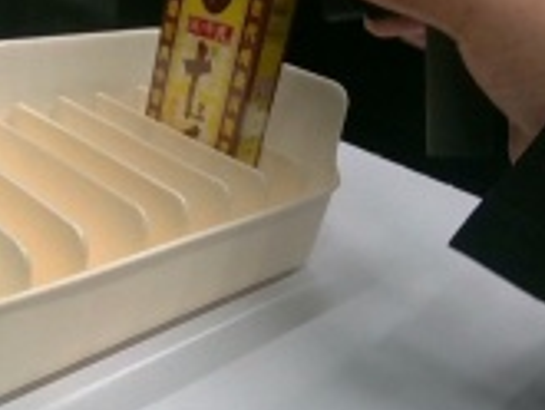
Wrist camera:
**Range to the point at 424,262 in inches?**
16.5 inches

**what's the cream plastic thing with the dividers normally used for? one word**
organizing

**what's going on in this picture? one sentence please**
a small yellow and red box is standing in a cream plastic rack with slots, on a pale grey surface, with part of a hand or arm in the top right.

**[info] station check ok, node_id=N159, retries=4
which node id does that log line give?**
node id N159

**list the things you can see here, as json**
["cream slotted rack", "yellow and red box", "pale grey surface", "hand or arm", "dark object at the right edge"]

**Compare the yellow-red box at 226,31 with the point at 146,312: which one is closer to the camera?**
The point at 146,312

**From the camera, how far is the point at 153,319 in inches?**
11.6 inches

